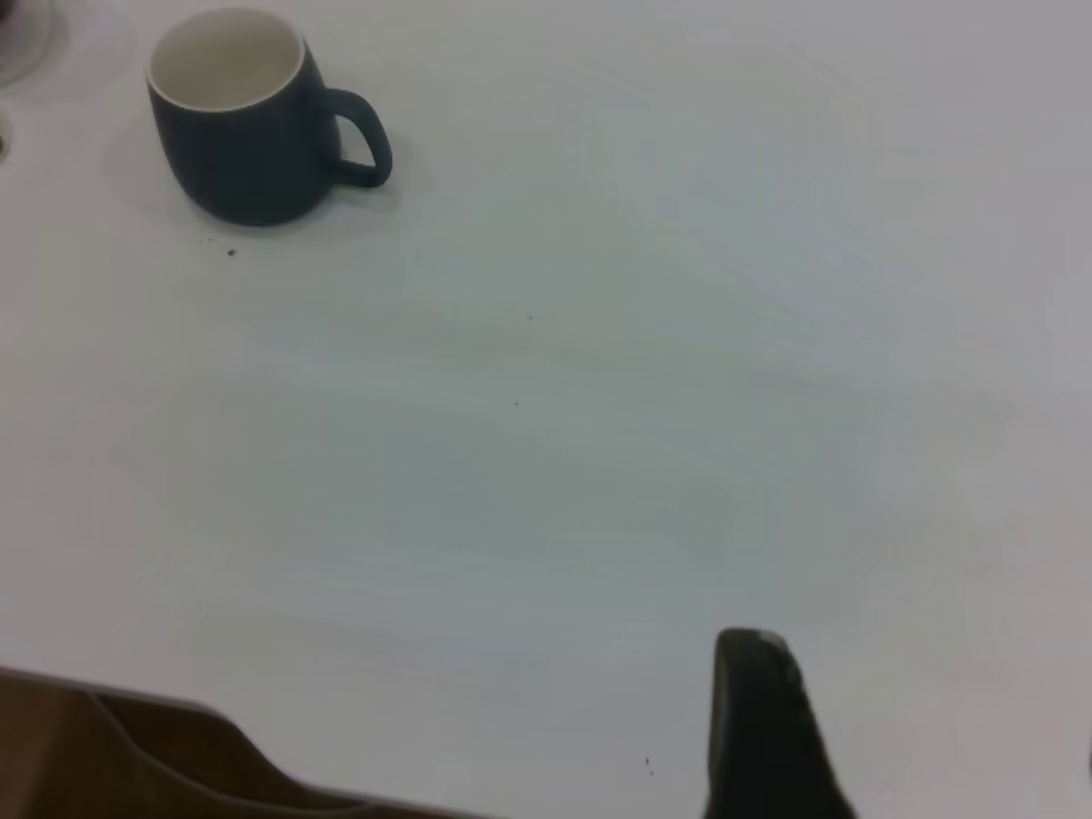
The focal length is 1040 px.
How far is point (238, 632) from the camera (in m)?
0.47
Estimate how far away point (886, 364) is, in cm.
53.7
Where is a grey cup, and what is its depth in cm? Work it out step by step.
Location: (239, 147)
Edge pixels: (165, 150), (324, 85)
Size in pixels = sqrt((324 - 165)^2 + (150 - 85)^2) = 172 px
True size: about 9.2 cm
Distance from the camera = focal length * true size / size in pixels = 1040 * 9.2 / 172 = 55.6 cm
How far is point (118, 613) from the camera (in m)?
0.48
